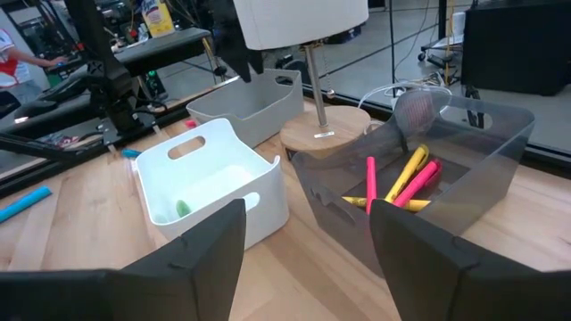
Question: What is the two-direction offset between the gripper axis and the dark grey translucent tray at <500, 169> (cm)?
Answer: 18.1 to the right; 4.0 down

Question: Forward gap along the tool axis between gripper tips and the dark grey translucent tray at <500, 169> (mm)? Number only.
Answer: 139

